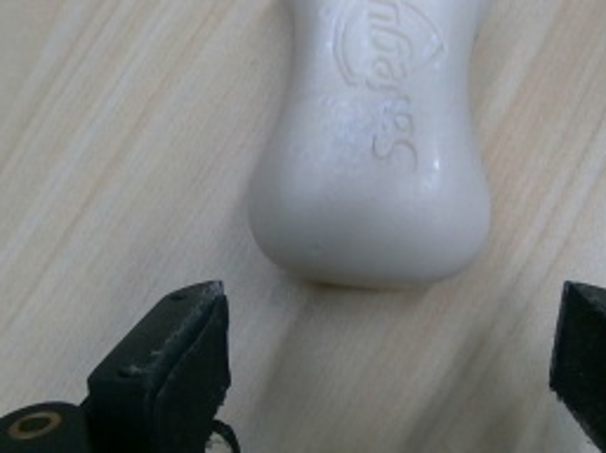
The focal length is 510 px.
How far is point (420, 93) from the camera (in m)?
0.104
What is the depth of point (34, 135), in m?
0.139
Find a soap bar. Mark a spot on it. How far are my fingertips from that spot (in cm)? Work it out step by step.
Where the fingertips would meet: at (390, 317), depth ≈ 11.4 cm
Soap bar: at (369, 189), depth ≈ 9.9 cm
Ahead = object depth - fingertip depth = 9.9 - 11.4 = -1.5 cm
Right of the fingertips ≈ -0.5 cm
Down from the fingertips ≈ -2.6 cm
Total distance = sqrt(ahead^2 + right^2 + down^2) = sqrt((-1.5)^2 + (-0.5)^2 + (-2.6)^2) = 3.0 cm
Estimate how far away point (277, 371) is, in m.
0.122
